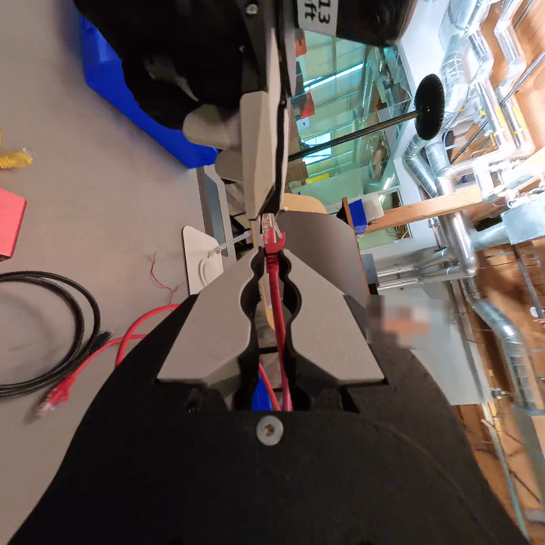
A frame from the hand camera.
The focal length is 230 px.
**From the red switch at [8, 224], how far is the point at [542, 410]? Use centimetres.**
406 centimetres

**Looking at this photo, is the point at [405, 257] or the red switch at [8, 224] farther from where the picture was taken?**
The point at [405, 257]

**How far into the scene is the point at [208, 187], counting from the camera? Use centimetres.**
69 centimetres

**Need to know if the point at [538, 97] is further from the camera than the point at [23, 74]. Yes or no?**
Yes

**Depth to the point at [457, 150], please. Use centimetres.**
343 centimetres

